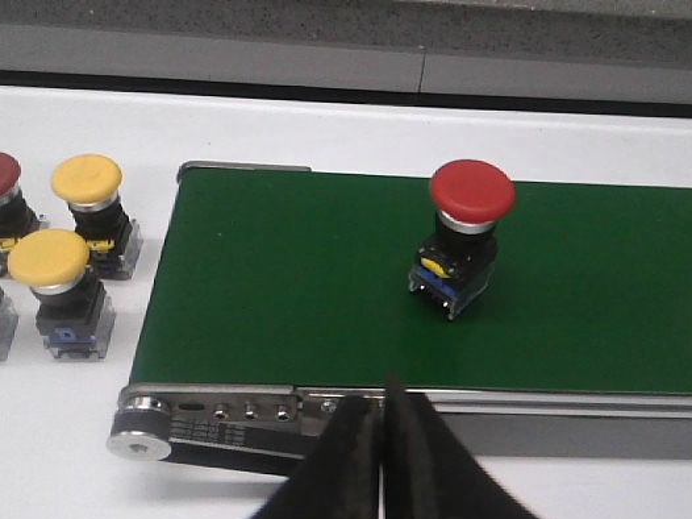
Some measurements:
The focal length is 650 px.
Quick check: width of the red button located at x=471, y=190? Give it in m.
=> approx. 0.040 m
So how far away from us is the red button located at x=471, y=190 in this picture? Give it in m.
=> approx. 0.299 m
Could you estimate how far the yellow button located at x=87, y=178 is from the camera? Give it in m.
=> approx. 0.375 m
